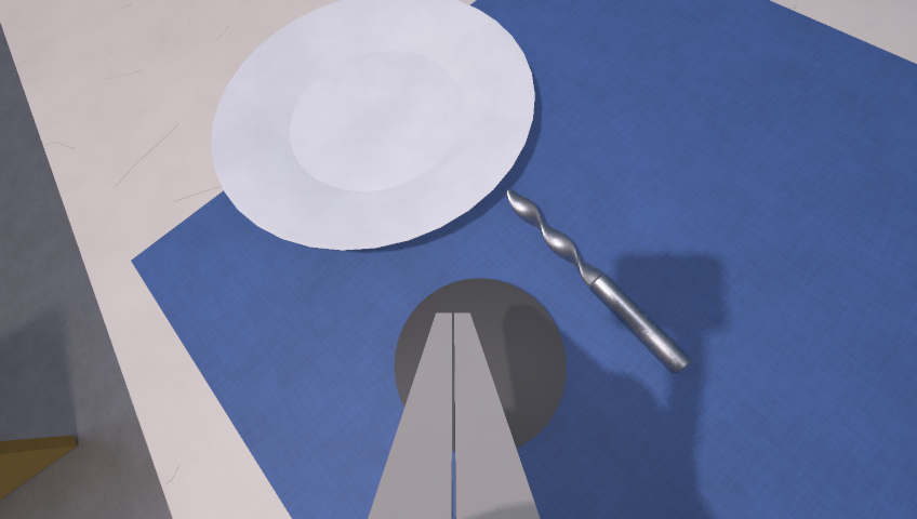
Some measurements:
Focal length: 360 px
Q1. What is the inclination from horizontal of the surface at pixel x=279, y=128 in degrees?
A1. about 20 degrees

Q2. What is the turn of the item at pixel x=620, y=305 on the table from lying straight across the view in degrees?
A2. about 53 degrees

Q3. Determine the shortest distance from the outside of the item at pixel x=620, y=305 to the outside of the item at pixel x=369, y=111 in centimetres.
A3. about 0.8 cm

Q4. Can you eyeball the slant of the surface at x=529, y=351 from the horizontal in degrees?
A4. about 0 degrees

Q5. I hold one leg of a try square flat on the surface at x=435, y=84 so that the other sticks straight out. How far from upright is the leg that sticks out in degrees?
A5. about 0 degrees

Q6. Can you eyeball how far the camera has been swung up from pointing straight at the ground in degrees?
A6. about 22 degrees

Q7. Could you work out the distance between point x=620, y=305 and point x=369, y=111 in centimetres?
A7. about 20.5 cm

